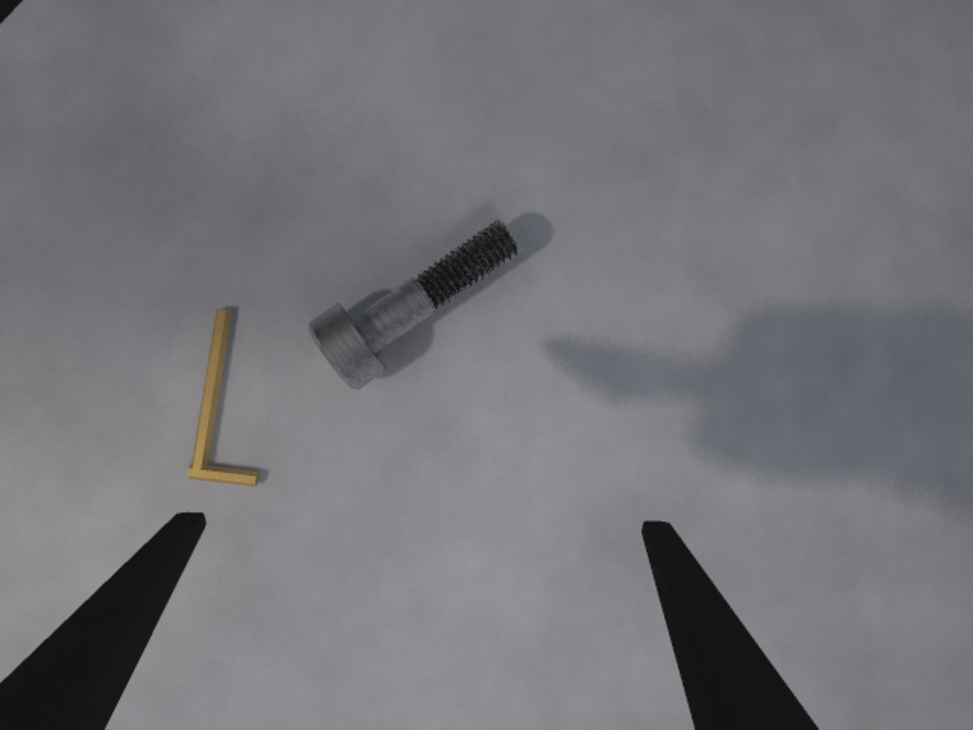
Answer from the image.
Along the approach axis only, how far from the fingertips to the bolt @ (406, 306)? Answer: 4.3 inches
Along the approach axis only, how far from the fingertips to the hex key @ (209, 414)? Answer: 3.9 inches
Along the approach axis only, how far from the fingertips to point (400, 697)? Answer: 2.1 inches
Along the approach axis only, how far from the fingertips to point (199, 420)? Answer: 3.9 inches
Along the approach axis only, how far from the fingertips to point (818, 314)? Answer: 5.8 inches
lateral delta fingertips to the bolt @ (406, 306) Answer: 0.6 inches to the left
